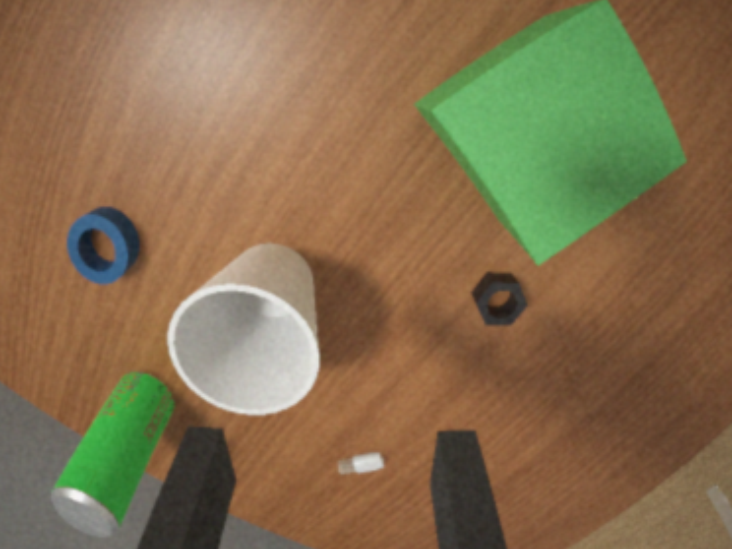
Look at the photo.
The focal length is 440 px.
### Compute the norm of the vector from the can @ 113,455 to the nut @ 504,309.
28.8cm

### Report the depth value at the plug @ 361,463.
35.3cm

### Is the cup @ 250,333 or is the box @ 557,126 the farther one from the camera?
The cup

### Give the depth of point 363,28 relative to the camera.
22.8cm

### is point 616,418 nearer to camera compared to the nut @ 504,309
No

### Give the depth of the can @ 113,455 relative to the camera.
24.4cm

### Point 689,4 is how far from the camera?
20.5cm

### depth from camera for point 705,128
24.1cm

